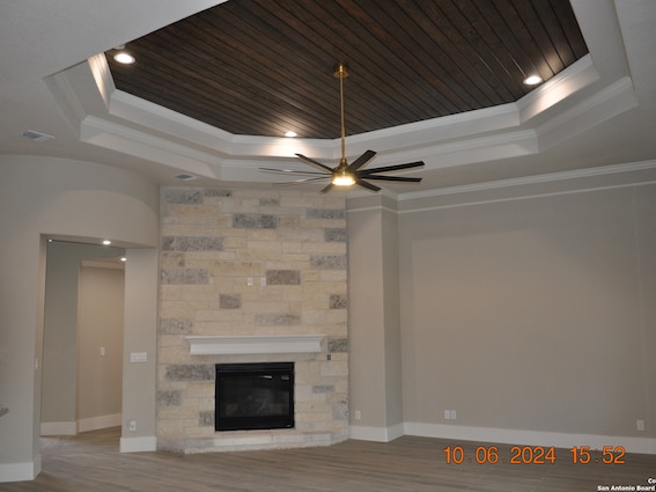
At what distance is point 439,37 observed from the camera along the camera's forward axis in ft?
15.5

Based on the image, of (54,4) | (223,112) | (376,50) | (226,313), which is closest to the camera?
(54,4)

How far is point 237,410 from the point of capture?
25.0ft

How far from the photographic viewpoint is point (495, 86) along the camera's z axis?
577cm

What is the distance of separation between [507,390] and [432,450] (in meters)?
1.24

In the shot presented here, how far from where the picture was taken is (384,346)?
7838 millimetres

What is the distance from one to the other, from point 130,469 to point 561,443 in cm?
490

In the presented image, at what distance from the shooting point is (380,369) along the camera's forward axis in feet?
25.7

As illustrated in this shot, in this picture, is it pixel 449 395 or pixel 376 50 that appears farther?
pixel 449 395

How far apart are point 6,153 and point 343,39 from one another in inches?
150

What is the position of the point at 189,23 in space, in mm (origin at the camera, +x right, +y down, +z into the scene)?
(-1024, -1638, 4376)

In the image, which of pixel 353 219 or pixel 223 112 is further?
pixel 353 219

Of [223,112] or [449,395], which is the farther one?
[449,395]

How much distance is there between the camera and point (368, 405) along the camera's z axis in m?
7.84

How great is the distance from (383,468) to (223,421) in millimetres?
2282

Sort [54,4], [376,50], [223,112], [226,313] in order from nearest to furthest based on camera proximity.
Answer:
[54,4] → [376,50] → [223,112] → [226,313]

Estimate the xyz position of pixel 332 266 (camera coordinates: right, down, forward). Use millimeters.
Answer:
(62, 282, 8039)

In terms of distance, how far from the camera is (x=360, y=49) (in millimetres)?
4876

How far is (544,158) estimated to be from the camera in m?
6.64

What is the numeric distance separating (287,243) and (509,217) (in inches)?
115

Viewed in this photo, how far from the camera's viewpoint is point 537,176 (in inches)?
291

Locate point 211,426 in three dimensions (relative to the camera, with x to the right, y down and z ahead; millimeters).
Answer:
(-1459, 2253, 7410)

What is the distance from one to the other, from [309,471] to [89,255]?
185 inches
